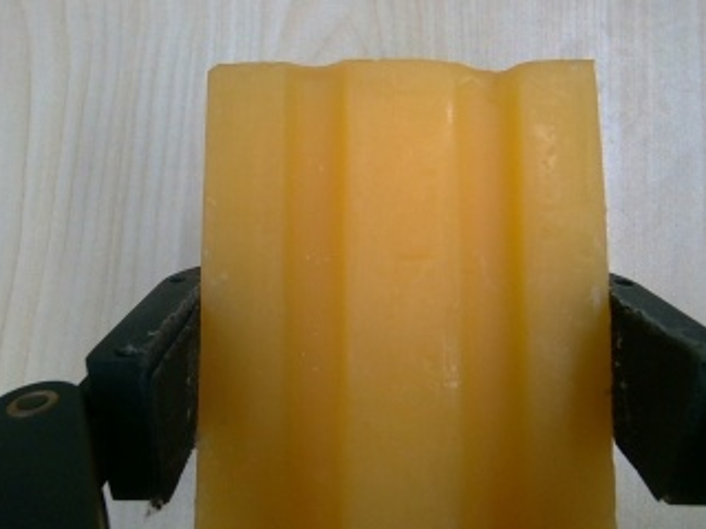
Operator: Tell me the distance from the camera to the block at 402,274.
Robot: roughly 7.4cm
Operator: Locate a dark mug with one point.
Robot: I don't see the dark mug anywhere in the frame.
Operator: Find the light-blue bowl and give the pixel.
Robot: I don't see a light-blue bowl.
